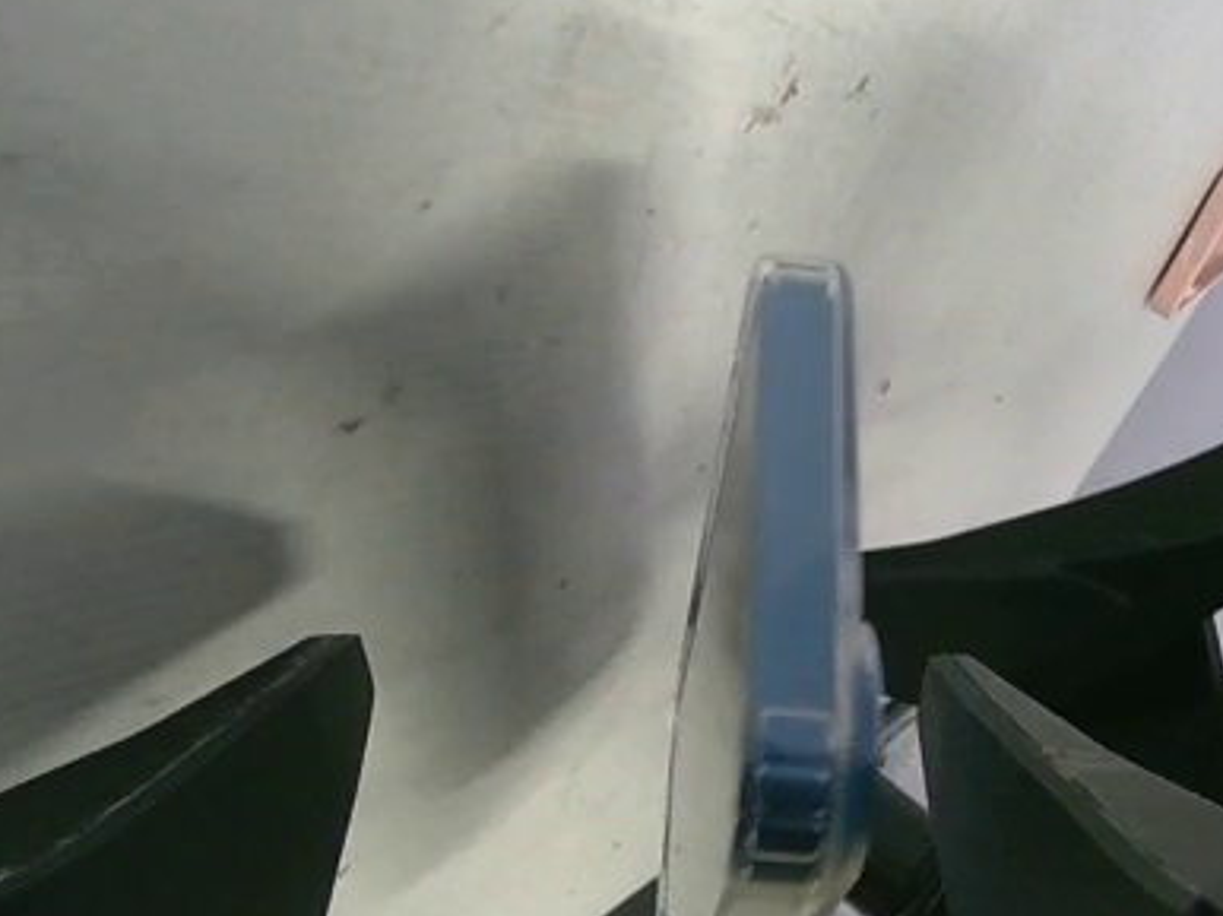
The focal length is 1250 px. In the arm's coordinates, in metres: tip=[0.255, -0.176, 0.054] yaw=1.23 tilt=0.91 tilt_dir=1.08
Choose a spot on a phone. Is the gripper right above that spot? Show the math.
Phone: pixel (774, 705)
Where the gripper would land: (396, 489)
Gap right in the picture ≈ -0.005 m, ignoring height (the point only appears right of the landing spot because of the viewpoint)
Gap up in the picture ≈ 0.028 m, ignoring height (the point only appears below the landing spot because of the viewpoint)
Picture right, in the arm's axes = (cos(yaw), sin(yaw)) = (cos(1.23), sin(1.23)) = (0.334, 0.942)
Picture up, in the arm's axes = (-sin(yaw), cos(yaw)) = (-0.942, 0.334)
Move = gap right × picture right + gap up × picture up = -0.005 × (0.334, 0.942) + 0.028 × (-0.942, 0.334) = (-0.028, 0.005) m
New position = tip + move = (0.255, -0.176) + (-0.028, 0.005) = (0.227, -0.171) m
Length of the move = √((-0.028)² + 0.005²) = 0.028 m
Lined up (within 0.02 m)? 0.028 ≥ 0.02, so no
